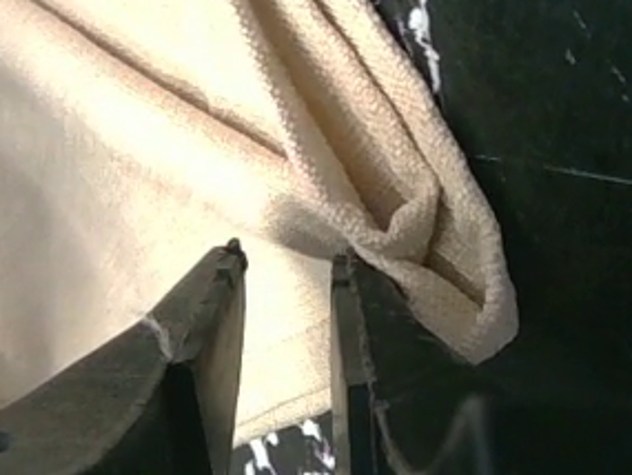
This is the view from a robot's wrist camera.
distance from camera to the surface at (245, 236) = 18.1cm.
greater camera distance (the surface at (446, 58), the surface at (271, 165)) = The surface at (271, 165).
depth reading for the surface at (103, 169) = 22.8cm.
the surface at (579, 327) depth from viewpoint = 11.8cm.
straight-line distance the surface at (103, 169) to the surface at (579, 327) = 14.1cm.
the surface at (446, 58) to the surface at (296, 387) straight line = 9.0cm.
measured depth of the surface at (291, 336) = 18.1cm.
